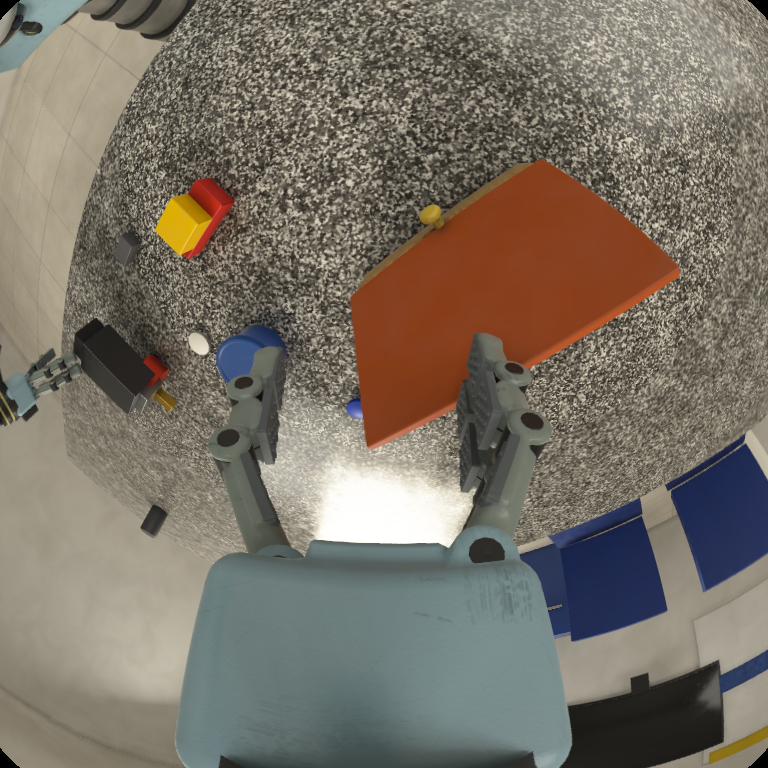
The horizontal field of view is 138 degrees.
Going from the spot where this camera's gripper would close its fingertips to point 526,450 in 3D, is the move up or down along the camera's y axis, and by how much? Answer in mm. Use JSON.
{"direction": "down", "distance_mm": 23}

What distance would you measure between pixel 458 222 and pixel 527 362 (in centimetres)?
14.8

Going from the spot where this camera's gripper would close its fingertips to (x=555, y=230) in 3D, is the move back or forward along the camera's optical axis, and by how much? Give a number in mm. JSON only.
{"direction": "forward", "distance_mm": 25}

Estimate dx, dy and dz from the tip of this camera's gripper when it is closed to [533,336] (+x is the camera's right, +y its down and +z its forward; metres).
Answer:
(0.086, -0.021, 0.015)

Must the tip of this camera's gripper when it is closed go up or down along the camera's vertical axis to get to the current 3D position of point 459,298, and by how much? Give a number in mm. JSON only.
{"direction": "up", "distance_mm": 53}

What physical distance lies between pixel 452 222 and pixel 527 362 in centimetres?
15.3

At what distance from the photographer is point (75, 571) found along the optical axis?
156.5 centimetres

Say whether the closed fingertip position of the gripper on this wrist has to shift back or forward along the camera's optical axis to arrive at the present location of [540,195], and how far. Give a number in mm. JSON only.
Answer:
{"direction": "forward", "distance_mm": 42}

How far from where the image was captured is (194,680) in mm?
28

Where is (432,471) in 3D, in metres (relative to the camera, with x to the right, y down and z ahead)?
(0.087, 0.156, 0.551)

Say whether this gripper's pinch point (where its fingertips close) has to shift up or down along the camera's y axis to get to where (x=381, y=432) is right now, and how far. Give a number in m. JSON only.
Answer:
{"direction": "down", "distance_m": 0.037}

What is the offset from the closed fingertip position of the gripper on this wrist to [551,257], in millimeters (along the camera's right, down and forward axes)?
(107, -73, 22)

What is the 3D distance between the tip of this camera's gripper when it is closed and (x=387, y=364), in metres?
0.09

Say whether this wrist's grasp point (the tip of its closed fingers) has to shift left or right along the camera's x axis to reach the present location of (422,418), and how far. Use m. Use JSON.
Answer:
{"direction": "right", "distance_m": 0.028}

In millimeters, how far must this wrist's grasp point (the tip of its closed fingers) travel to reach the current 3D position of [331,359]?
292

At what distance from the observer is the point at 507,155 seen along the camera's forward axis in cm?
24.5

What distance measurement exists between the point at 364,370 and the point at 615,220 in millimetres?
210

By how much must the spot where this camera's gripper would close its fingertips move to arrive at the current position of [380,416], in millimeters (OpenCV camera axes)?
(2, 27, 72)

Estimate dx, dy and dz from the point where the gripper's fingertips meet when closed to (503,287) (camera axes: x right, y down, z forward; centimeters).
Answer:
(8.0, -5.6, 4.0)

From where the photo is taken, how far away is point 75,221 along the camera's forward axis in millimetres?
1028
